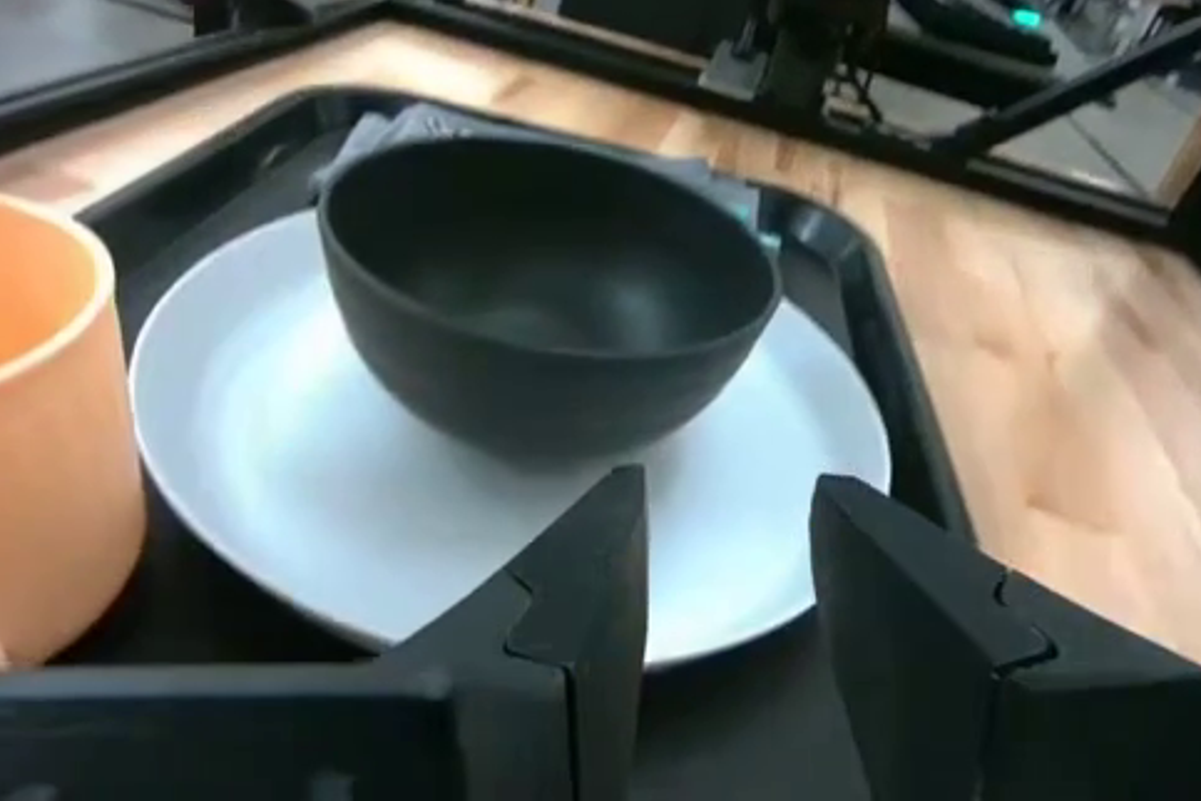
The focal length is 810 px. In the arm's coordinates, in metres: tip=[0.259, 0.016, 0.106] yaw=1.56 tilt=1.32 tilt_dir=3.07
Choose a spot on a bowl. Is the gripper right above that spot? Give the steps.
Bowl: pixel (540, 307)
Going straight down, the gripper lands: below the picture
Error right in the picture ≈ -0.036 m
Error up in the picture ≈ 0.173 m
Picture right, in the arm's axes = (cos(yaw), sin(yaw)) = (cos(1.56), sin(1.56)) = (0.011, 1.000)
Picture up, in the arm's axes = (-sin(yaw), cos(yaw)) = (-1.000, 0.011)
Move = error right × picture right + error up × picture up = -0.036 × (0.011, 1.000) + 0.173 × (-1.000, 0.011) = (-0.173, -0.034) m
Target = tip + move = (0.259, 0.016) + (-0.173, -0.034) = (0.086, -0.018) m
Distance to move = √((-0.173)² + (-0.034)²) = 0.176 m
Lined up (within 0.02 m)? 0.176 ≥ 0.02, so no
